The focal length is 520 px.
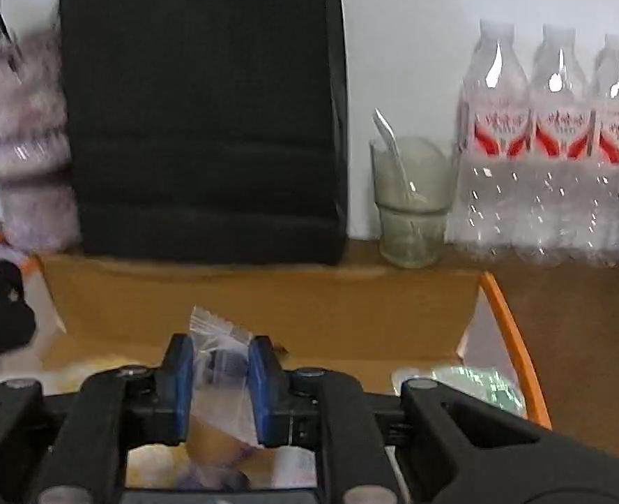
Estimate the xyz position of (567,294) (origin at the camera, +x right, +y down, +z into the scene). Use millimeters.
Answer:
(241, 41, 439)

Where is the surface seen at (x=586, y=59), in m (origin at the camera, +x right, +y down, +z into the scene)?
(0.282, -0.181, 0.435)

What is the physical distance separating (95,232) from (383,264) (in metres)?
0.285

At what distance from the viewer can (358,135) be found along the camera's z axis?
51.3 cm

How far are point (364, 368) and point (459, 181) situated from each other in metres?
0.213

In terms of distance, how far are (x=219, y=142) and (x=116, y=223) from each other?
0.136 m

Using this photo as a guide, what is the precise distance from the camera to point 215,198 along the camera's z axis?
17.61 inches

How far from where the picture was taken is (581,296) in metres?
0.434

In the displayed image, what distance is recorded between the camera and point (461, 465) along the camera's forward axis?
6.6 centimetres

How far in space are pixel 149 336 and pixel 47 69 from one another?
289 millimetres

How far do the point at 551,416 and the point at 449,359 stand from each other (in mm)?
86

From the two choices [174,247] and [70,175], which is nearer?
[174,247]

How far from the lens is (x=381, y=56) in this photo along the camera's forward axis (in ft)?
1.565

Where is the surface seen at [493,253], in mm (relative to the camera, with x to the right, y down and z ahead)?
(188, 3, 507)

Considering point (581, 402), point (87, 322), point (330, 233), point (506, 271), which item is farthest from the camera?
point (506, 271)

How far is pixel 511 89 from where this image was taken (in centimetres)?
42.5

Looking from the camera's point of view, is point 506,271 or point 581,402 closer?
point 581,402

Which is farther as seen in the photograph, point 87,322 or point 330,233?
point 330,233

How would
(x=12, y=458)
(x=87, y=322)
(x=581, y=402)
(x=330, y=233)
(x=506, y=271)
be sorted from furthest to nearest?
(x=506, y=271), (x=330, y=233), (x=87, y=322), (x=581, y=402), (x=12, y=458)

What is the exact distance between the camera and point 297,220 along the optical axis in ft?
1.438

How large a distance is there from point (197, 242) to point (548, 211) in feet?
1.117

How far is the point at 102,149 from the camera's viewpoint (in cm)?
44.4

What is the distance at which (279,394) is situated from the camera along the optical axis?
0.101 meters
